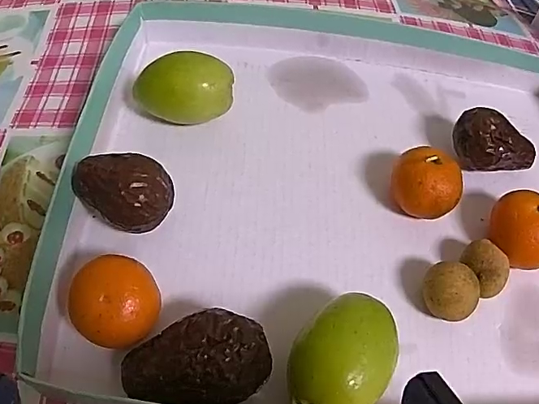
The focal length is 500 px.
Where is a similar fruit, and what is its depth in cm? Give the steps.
Position in the image: (112, 303)
Endpoints: (107, 347), (121, 254)
Apparent size = √((121 − 107)² + (347 − 254)²) = 94 px
True size ≈ 3.6 cm
Distance from the camera = focal length × true size ÷ apparent size = 500 × 3.6 ÷ 94 = 19.1 cm
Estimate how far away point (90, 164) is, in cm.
21.1
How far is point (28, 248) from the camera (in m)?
0.226
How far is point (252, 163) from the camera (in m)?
0.246
